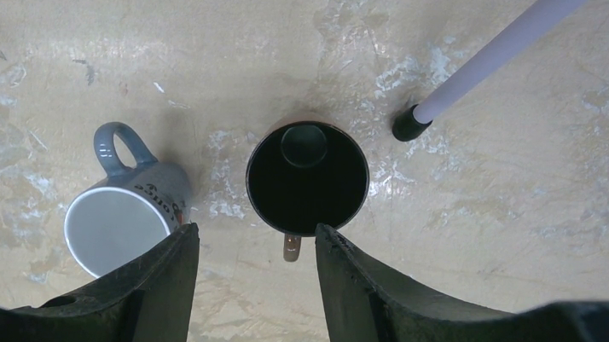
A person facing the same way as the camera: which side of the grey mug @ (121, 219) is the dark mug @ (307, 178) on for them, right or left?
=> right
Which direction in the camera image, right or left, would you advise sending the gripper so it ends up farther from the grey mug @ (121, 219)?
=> right
